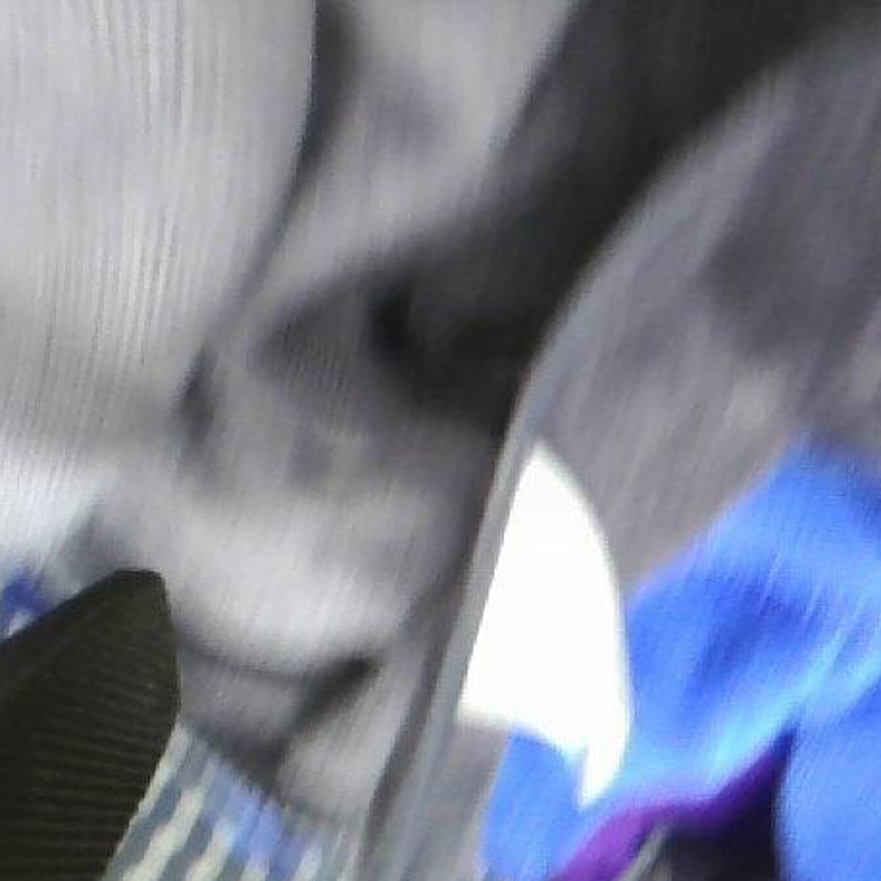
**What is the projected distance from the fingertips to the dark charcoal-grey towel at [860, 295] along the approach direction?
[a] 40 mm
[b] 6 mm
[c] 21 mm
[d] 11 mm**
[a] 40 mm

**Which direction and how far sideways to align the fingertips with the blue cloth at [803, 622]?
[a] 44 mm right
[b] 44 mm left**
[a] 44 mm right

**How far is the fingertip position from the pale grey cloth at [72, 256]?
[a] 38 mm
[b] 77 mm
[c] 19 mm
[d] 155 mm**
[b] 77 mm

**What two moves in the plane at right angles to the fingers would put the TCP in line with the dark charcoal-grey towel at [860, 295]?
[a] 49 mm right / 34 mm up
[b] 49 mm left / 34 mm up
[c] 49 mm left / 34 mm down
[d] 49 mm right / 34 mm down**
[a] 49 mm right / 34 mm up

